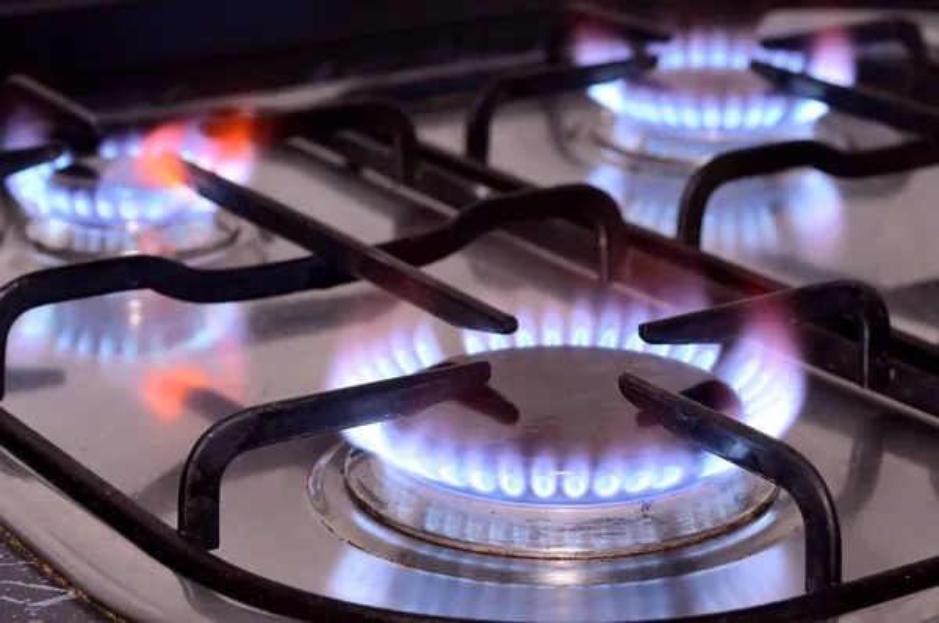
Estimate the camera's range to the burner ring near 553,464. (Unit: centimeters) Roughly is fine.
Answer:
I'd estimate 51 cm.
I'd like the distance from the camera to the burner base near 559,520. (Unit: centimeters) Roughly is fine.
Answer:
Maybe 51 cm.
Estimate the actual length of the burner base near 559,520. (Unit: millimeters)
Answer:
Approximately 85 mm.
